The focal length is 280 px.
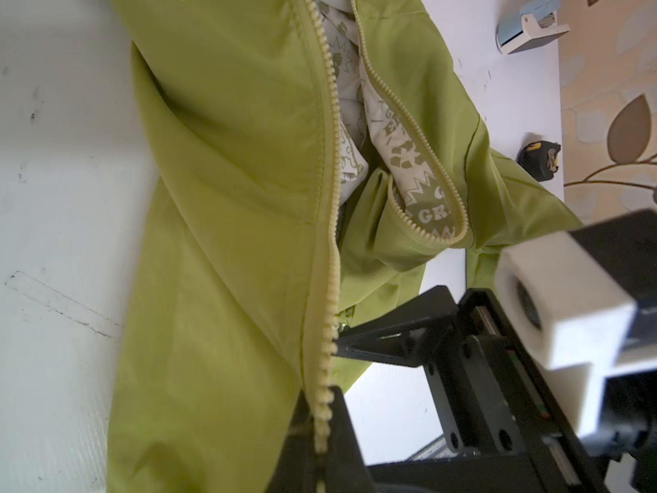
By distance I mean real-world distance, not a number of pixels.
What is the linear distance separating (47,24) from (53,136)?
0.258ft

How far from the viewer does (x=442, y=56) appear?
0.854ft

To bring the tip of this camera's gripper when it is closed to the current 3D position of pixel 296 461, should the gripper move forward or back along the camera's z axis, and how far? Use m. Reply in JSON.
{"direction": "back", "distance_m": 0.029}

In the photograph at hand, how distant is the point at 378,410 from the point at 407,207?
0.891 ft

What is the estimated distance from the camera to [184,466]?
0.231 m

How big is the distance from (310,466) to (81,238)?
25.3cm

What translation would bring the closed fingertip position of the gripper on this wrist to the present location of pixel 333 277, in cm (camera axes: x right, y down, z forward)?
(0.5, -4.0, 0.6)

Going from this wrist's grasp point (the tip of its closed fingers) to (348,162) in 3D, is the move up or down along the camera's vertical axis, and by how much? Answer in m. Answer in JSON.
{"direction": "up", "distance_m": 0.118}

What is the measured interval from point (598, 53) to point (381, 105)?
61.3cm

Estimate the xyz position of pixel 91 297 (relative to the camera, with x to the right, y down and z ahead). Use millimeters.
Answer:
(-195, 39, 220)

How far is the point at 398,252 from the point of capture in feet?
0.666

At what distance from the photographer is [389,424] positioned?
37.2cm

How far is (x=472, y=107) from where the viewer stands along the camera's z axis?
0.329m

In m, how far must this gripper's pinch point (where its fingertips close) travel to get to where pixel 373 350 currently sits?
0.087

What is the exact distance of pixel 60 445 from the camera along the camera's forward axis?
0.699 ft

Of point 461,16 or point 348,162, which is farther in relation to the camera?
point 461,16

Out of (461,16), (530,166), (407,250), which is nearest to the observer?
(407,250)

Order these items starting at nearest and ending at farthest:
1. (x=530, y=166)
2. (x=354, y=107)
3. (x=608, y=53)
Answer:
(x=354, y=107) → (x=530, y=166) → (x=608, y=53)

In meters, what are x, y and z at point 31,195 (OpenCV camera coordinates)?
(-0.225, -0.036, 0.202)

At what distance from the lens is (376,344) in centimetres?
17.6

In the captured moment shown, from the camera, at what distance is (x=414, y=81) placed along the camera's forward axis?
27.6cm

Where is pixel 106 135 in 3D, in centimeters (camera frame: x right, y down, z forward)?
(-18.4, -8.6, 22.3)

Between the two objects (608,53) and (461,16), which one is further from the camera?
(608,53)

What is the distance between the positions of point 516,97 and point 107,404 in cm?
68.8

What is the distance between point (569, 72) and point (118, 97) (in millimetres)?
803

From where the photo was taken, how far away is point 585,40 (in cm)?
56.1

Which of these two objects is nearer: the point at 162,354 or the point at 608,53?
the point at 162,354
